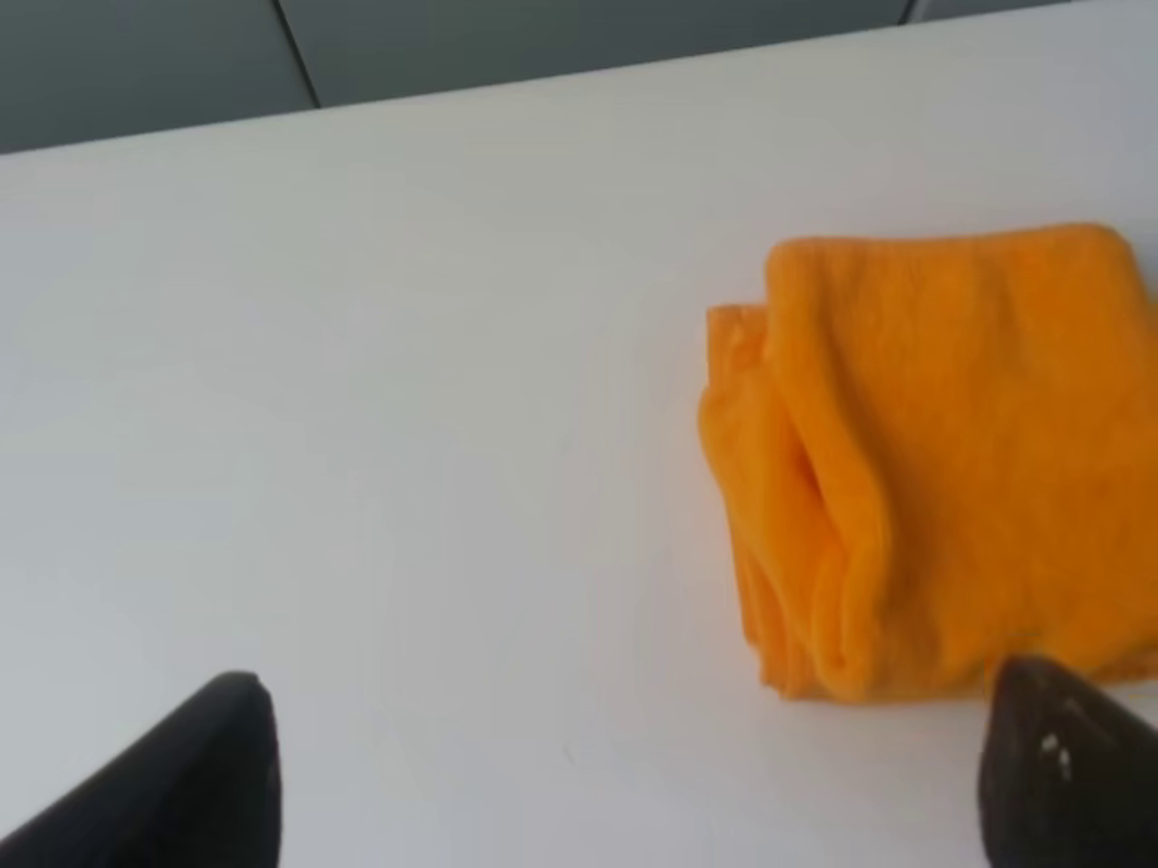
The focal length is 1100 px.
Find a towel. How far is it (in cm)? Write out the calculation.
Pixel: (941, 452)
Endpoints: (921, 240), (946, 697)
Span in pixels = √((946 − 921)² + (697 − 240)²) = 458 px
Physical span ≈ 17.3 cm
Depth = focal length × physical span / span in pixels = 1100 × 17.3 / 458 = 41.6 cm
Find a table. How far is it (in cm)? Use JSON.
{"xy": [362, 398], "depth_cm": 46.5}
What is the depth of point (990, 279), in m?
0.42
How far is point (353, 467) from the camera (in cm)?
45.6
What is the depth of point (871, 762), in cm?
42.1
